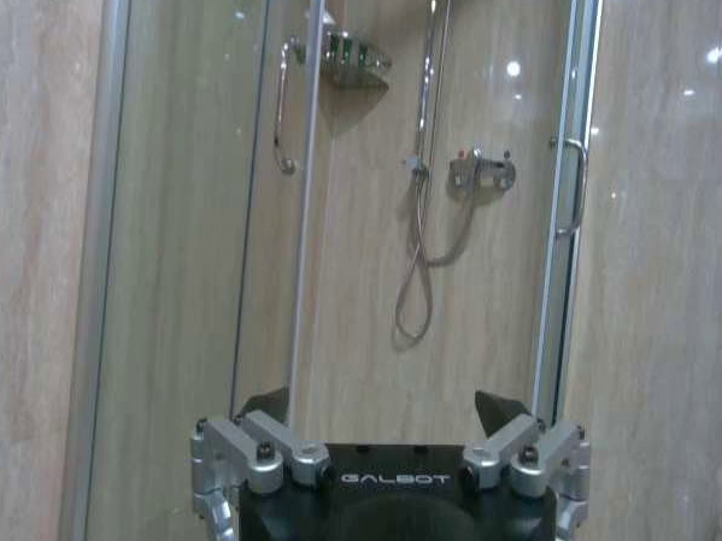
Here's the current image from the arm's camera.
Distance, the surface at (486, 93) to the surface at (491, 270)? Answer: That's roughly 0.419 meters.
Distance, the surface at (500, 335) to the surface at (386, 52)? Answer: That's roughly 0.817 meters.
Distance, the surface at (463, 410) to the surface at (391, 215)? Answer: That's roughly 0.527 meters.
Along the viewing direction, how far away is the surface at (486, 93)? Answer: That's 1.213 meters.
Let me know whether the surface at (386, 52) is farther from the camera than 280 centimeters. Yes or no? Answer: no
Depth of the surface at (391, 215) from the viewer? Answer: The camera is 1.316 meters from the surface at (391, 215).
